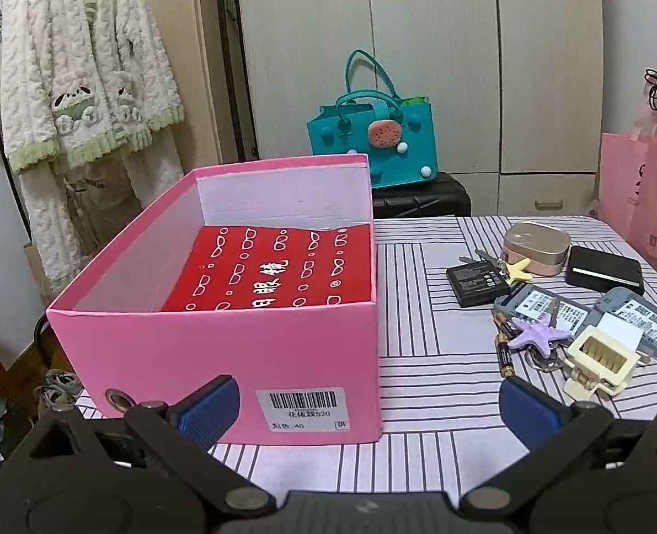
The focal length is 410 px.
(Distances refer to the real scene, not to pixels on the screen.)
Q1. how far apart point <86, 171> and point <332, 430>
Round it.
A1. 145 centimetres.

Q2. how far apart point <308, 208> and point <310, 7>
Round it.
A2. 81 centimetres.

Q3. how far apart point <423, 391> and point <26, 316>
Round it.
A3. 168 centimetres.

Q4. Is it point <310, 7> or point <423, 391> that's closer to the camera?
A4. Point <423, 391>.

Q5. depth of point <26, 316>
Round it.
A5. 134 centimetres.

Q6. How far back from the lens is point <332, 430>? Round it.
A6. 24 centimetres.

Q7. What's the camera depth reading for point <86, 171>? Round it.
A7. 129 centimetres.

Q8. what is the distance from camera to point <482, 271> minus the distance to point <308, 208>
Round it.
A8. -8 centimetres.

